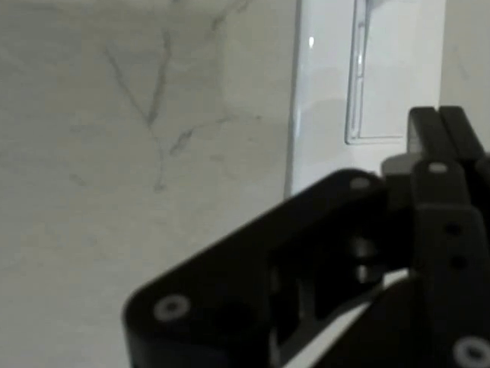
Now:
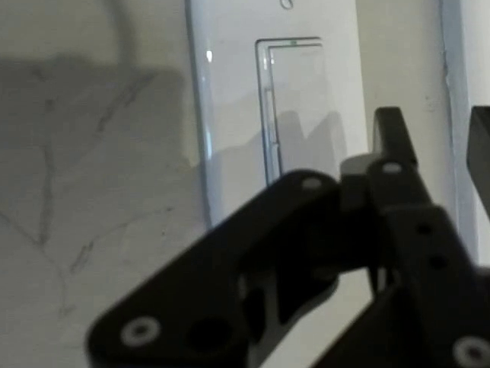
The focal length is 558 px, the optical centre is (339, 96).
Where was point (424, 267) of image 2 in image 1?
on the gripper
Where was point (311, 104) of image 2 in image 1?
[397, 49]
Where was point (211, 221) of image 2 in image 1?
[293, 138]
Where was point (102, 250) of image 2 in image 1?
[198, 140]
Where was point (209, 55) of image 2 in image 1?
out of view
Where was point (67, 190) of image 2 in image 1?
[178, 78]
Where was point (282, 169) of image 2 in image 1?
[362, 104]
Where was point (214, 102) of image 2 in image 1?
[313, 27]
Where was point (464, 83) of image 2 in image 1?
out of view
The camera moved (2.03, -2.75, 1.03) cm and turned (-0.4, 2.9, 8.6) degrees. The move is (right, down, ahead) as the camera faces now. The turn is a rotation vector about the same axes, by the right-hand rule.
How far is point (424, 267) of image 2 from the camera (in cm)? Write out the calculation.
Same point in image 1: it moves with the camera, so can't triangulate
Depth ≈ 8.7 cm
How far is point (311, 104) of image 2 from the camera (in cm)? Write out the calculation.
Same point in image 1: (397, 49)
Lens distortion: small
With the camera's turn undone = (397, 49) rotated by (0.4, -2.9, -8.6) degrees = (361, 39)
Shift in y = 39 - 104 = -65 px
Pixels from centre = 39 - 96 = -57 px
Depth = (focal length × move down - pixels from centre × move ahead) / shift = (558 × (-2.75) - (-57) × 1.03) / (-65) = (-1534.5 - (-58.71)) / (-65) = -1475.79 / (-65) = 22.7 cm
